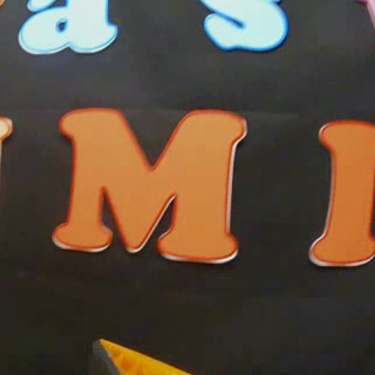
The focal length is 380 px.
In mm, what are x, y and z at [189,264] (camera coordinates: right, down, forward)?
(10, 160, 717)

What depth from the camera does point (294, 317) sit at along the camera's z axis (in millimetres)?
697

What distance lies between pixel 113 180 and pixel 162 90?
0.224m

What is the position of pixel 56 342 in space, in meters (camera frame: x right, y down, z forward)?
(-0.243, 0.376, 0.717)

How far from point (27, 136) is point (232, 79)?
448 millimetres

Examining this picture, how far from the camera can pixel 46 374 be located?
711 millimetres

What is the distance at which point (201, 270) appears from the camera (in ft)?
2.343

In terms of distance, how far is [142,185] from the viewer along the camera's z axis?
0.730 meters

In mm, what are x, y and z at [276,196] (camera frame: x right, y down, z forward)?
(171, 17, 716)

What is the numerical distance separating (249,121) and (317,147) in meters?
0.147

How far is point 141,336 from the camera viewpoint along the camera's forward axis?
2.332 ft

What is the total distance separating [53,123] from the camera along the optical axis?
0.749 m

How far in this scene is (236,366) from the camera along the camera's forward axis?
0.693 metres

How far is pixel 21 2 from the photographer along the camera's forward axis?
772 mm

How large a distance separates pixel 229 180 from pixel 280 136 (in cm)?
14.1

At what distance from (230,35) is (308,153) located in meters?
0.295

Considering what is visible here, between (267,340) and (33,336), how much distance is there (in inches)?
19.38

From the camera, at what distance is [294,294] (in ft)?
2.299
